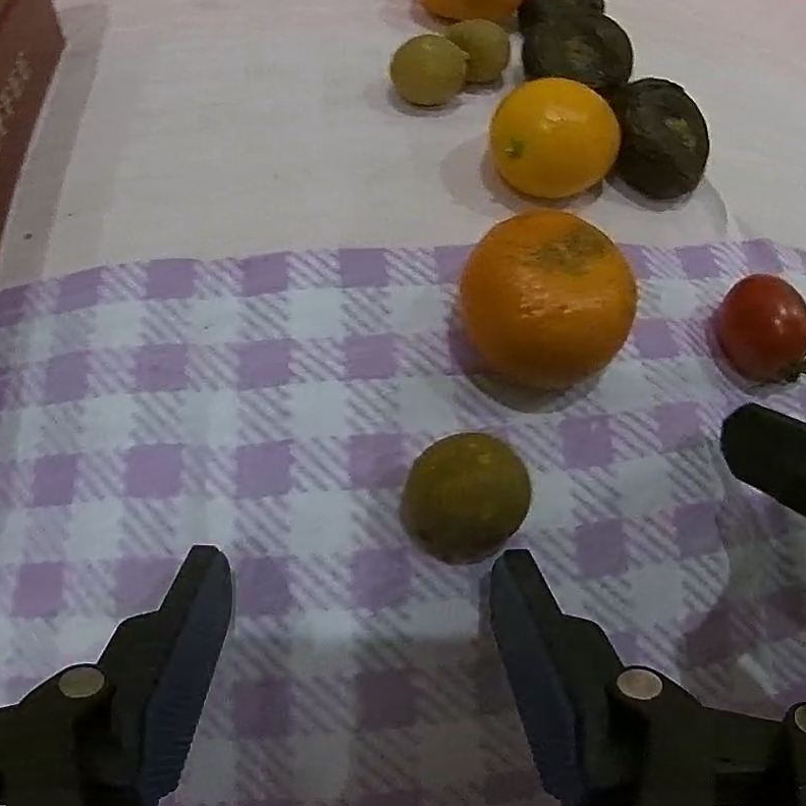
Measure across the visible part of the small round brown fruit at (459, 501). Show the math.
True size ≈ 2.7 cm
Opposite edges: (418, 543), (511, 449)
Size in pixels = √((511 − 418)² + (543 − 449)²) = 132 px
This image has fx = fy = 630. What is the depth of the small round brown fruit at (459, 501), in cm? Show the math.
Distance from the camera = focal length × true size / size in pixels = 630 × 2.7 / 132 = 12.9 cm
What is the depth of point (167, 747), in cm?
7.2
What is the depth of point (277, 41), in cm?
20.6
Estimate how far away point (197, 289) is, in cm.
15.8
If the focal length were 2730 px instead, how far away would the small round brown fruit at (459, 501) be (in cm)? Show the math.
Distance from the camera = focal length × true size / size in pixels = 2730 × 2.7 / 132 = 55.8 cm
